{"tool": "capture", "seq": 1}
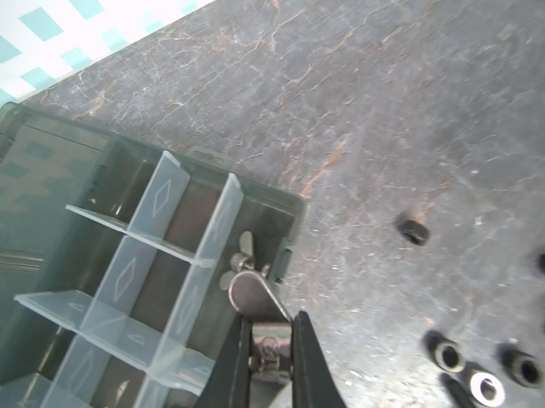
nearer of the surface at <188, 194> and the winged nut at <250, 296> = The winged nut at <250, 296>.
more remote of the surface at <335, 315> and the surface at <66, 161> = The surface at <66, 161>.
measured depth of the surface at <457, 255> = 21 cm.
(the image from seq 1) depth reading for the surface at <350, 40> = 28 cm.
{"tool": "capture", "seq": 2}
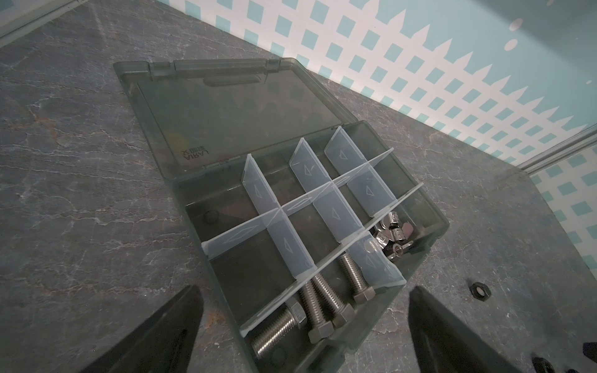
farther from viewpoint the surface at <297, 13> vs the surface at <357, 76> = The surface at <357, 76>.
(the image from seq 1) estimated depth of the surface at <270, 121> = 26 cm.
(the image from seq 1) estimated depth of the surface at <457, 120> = 24 cm.
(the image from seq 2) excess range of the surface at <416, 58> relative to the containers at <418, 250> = 20 cm.
